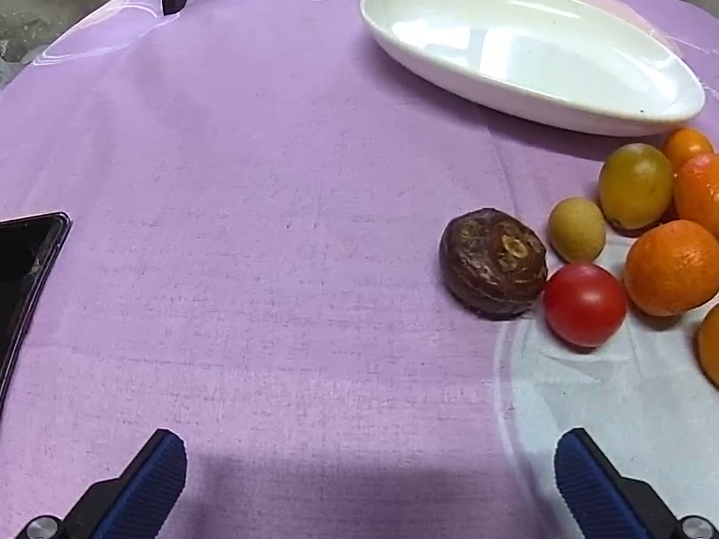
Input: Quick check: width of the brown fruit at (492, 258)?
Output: About 4.2 cm
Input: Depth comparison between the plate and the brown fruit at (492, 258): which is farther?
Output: The plate
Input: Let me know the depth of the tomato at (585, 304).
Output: About 14.3 cm
